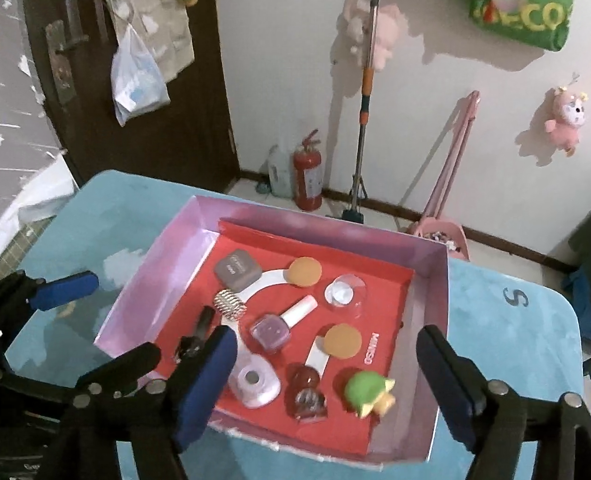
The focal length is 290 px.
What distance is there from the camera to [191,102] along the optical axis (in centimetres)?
106.0

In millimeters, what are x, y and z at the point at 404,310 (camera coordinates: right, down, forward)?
(122, 79, 302)

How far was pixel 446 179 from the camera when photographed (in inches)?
42.65

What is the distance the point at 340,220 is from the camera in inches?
12.18

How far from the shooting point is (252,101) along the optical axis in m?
1.229

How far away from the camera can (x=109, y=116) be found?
72.1cm

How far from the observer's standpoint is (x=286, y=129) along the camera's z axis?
1279 mm

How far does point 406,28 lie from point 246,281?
96.7 centimetres

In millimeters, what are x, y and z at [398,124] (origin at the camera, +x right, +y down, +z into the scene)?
(397, -465, 1028)

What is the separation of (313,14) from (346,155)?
648mm

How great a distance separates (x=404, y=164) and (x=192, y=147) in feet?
3.049

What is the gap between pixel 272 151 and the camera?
1.338 metres

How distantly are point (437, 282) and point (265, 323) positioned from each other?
18.7 centimetres

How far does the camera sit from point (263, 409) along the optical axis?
24.6 centimetres

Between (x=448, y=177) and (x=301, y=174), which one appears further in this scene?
(x=301, y=174)

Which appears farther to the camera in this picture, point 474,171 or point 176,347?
point 474,171

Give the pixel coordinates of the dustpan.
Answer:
[443,235]

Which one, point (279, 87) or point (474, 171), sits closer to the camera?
point (474, 171)
